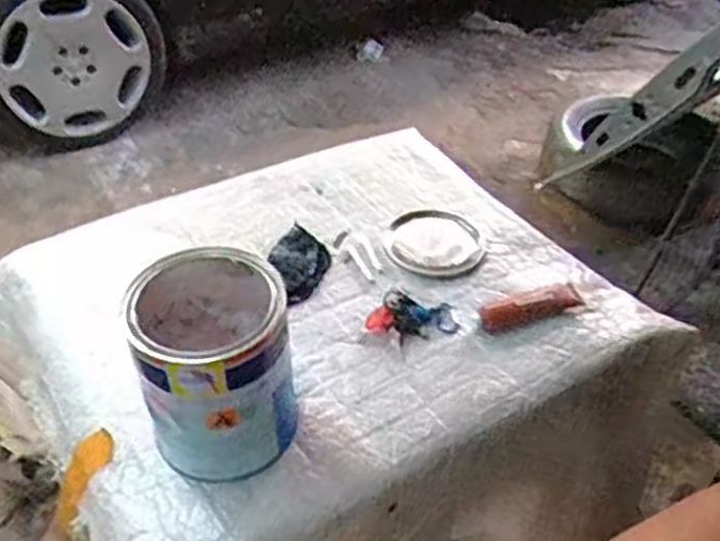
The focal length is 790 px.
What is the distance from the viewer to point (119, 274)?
1101 millimetres

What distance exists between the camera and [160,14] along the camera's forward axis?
8.874 feet

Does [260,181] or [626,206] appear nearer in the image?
[260,181]

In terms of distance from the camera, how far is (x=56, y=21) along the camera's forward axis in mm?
2556

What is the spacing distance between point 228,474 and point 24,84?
220.1 centimetres

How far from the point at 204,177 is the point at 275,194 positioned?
1483 mm

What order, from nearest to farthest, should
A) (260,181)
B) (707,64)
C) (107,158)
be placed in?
1. (260,181)
2. (707,64)
3. (107,158)

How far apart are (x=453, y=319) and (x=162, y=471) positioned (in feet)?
1.394

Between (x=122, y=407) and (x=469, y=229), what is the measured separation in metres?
0.578

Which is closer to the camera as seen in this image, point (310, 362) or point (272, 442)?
point (272, 442)

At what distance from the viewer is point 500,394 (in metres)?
0.974

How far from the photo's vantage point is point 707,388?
1.445 metres

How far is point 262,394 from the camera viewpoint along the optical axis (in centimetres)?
83.6

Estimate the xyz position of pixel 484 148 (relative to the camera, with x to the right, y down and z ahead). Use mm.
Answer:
(450, -440, 2845)

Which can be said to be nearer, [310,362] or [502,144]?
[310,362]

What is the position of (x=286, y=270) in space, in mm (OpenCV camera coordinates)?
(-103, 0, 1098)

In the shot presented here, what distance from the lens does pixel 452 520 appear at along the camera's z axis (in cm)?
105.5

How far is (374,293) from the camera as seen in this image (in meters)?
1.097

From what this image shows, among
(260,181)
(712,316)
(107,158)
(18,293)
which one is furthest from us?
(107,158)

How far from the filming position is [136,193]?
2610mm

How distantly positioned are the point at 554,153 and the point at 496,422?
6.000 feet

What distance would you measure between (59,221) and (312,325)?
5.438 feet

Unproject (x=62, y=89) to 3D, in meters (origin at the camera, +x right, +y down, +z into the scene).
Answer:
(-1.020, -0.619, 2.704)
